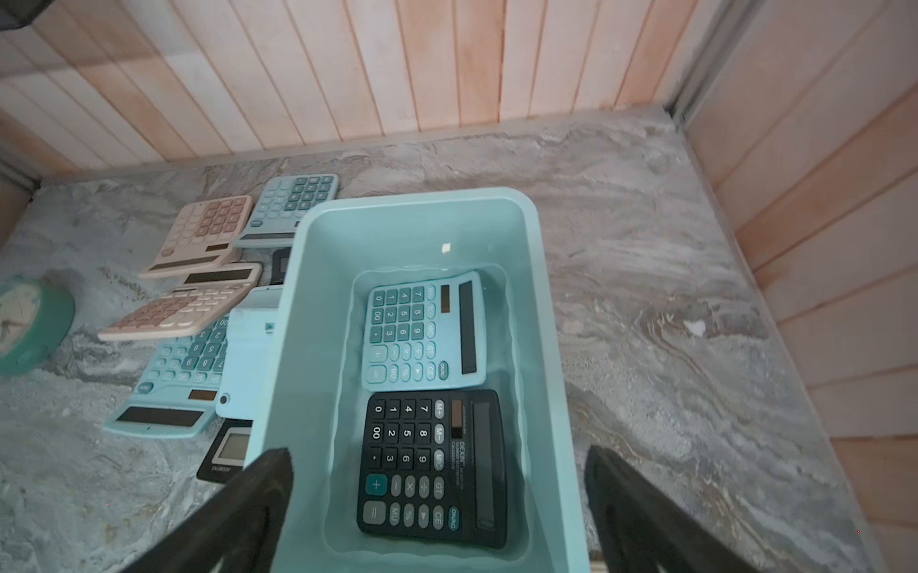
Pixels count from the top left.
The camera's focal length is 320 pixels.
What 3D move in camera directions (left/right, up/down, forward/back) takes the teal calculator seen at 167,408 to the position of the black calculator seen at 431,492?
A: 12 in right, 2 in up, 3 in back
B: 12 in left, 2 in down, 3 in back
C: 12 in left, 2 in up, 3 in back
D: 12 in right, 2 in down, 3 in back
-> D
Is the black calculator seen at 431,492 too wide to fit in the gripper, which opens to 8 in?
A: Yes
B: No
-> B
